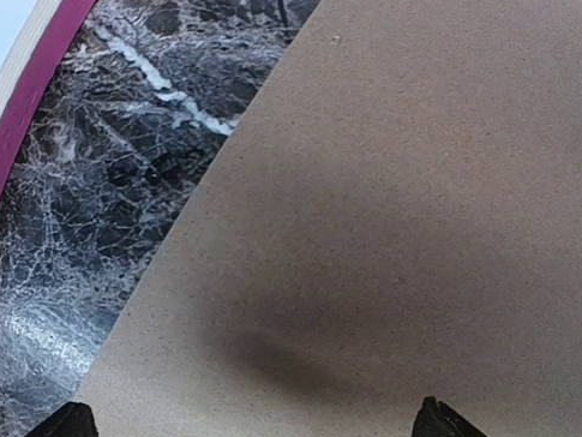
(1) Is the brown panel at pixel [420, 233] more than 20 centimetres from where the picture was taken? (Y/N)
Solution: N
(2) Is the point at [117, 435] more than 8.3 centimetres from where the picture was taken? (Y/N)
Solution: Y
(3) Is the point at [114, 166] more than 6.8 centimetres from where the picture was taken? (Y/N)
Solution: Y
